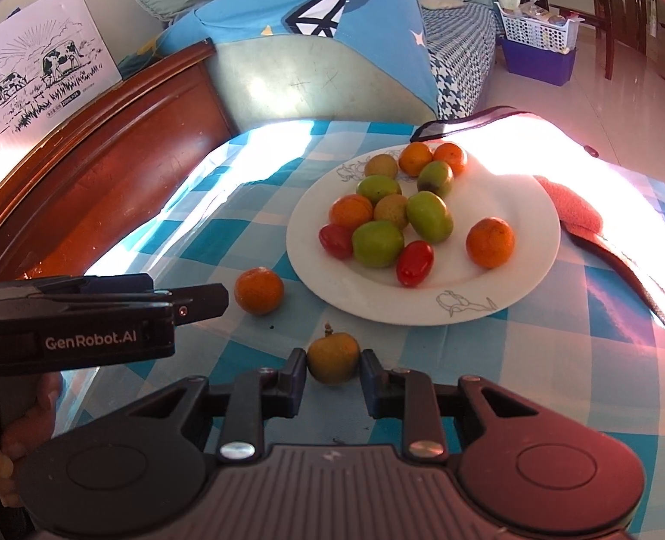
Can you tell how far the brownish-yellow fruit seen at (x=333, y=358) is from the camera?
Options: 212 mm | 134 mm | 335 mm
134 mm
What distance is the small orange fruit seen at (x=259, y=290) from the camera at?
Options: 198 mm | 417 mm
198 mm
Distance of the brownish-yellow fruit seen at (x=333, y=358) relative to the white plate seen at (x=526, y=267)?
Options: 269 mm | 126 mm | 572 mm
126 mm
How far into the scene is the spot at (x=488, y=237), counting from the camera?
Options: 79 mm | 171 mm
171 mm
